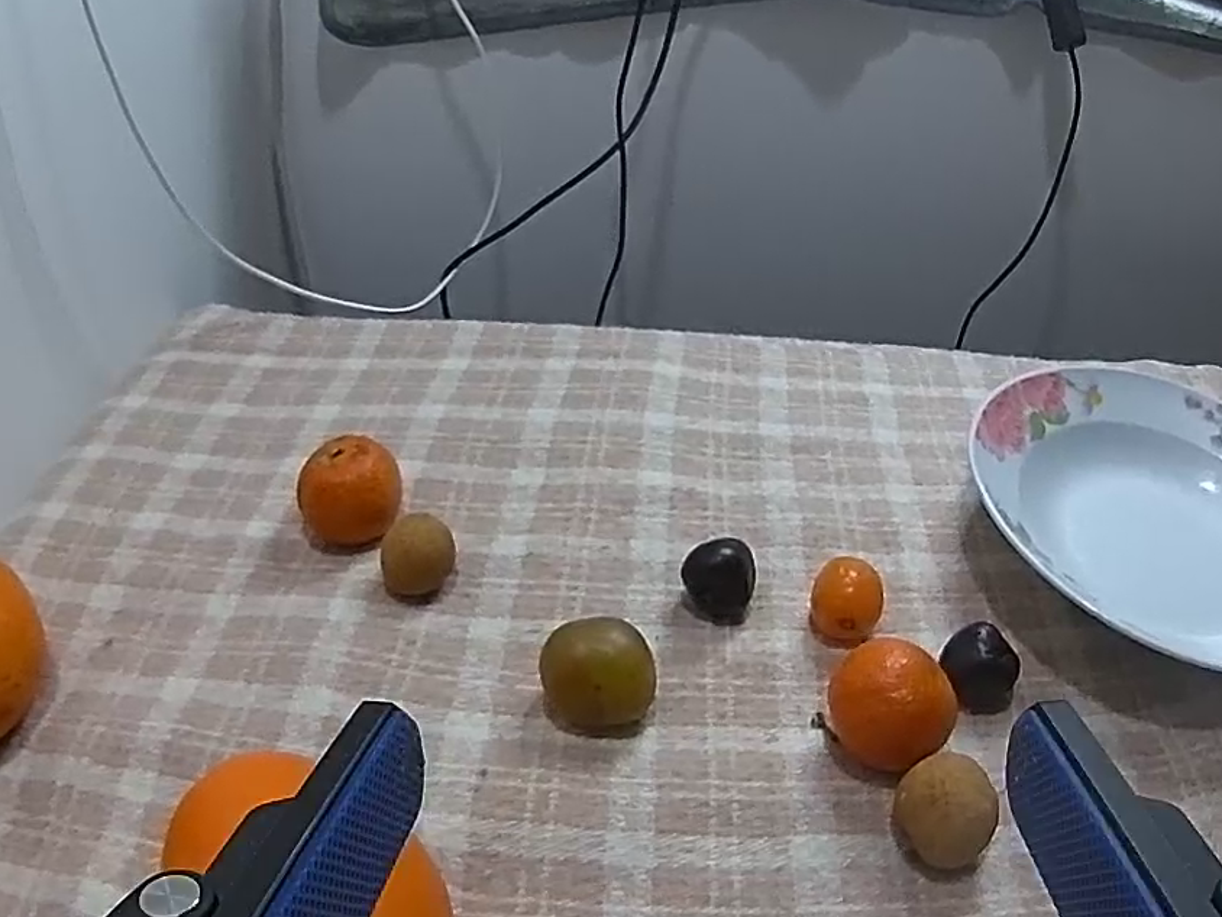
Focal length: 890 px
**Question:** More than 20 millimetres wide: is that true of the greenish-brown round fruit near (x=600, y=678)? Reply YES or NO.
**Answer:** YES

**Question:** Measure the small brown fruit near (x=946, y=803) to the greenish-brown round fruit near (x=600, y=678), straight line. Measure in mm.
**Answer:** 100 millimetres

